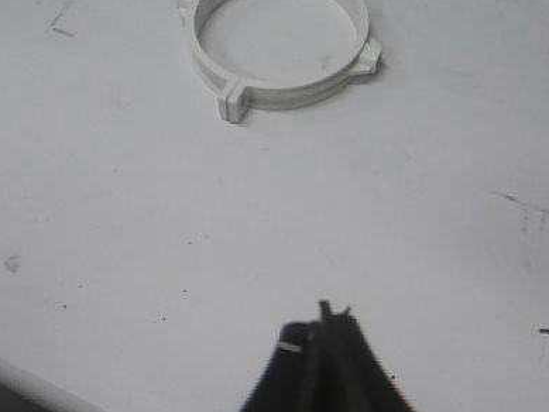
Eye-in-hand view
What's the distance to the surface at (401, 216) from the camera position? In cm, please.
~39.6 cm

Please report the distance between the lens and the surface at (422, 134). In cm, please.
~42.6 cm

Say which is more distant from the camera: the surface at (297, 333) or the surface at (130, 384).
the surface at (130, 384)

So how far away from us is the surface at (85, 323) in this picture? In cm, please.
~37.1 cm

The surface at (345, 51) vs the surface at (534, 323), which is nearer the lens?
the surface at (534, 323)

Could you work out the distance between the surface at (534, 323) and the surface at (130, 384)? In cm, please.
~20.8 cm

what's the real distance the surface at (401, 216) to the surface at (422, 134)
In cm, please.
~6.1 cm

